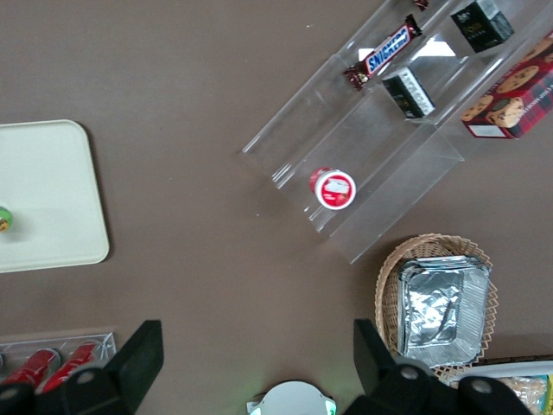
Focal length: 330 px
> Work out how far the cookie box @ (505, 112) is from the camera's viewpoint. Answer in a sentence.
Along the camera's viewing axis, the cookie box @ (505, 112) is 395mm out.
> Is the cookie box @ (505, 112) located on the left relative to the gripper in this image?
no
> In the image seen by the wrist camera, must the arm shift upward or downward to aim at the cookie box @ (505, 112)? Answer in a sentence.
In the wrist camera frame, the gripper points at the cookie box @ (505, 112) by going up.
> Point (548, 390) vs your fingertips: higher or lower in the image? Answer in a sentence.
Point (548, 390) is lower in the image.
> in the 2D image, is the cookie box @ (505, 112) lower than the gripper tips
No.
